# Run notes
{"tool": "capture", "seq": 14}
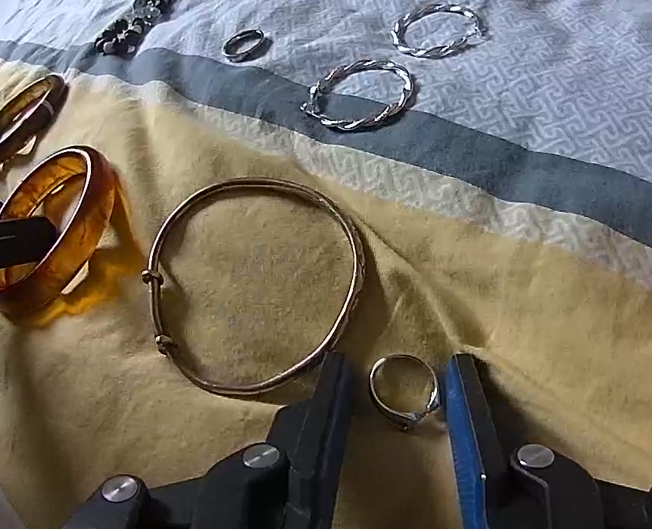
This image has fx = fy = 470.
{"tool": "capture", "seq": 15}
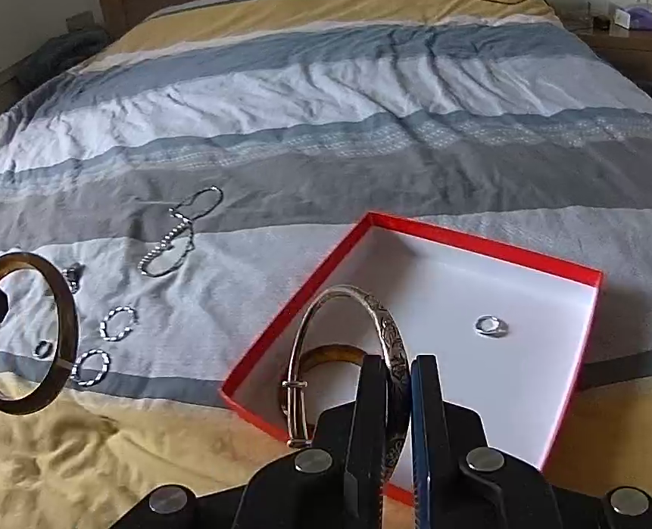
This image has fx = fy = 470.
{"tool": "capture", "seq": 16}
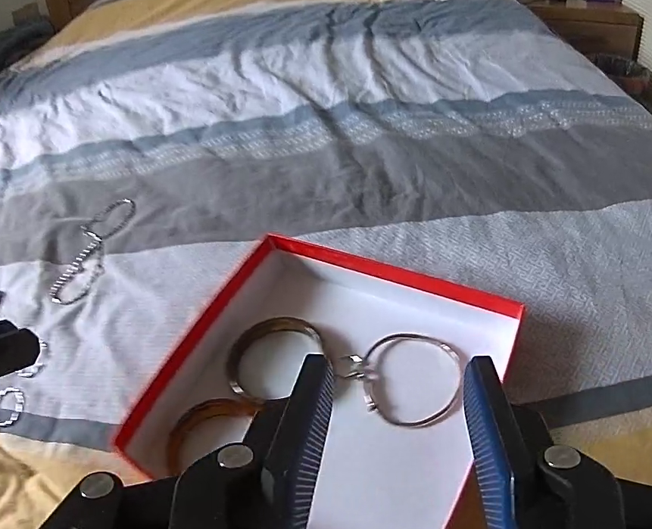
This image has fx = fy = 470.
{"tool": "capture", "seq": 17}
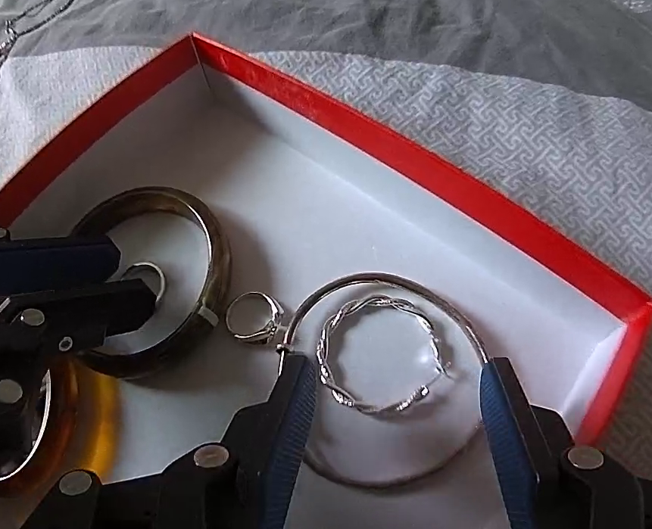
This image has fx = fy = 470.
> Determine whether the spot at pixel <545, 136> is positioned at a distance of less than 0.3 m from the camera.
yes
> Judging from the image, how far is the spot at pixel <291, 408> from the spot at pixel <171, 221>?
0.108 m
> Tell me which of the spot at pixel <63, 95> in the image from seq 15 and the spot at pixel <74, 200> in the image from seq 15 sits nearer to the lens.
the spot at pixel <74, 200> in the image from seq 15
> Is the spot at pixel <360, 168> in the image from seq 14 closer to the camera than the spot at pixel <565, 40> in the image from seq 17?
yes
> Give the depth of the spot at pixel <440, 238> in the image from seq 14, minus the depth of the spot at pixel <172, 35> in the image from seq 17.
-0.116 m
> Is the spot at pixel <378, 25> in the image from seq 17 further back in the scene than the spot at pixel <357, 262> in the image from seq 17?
yes
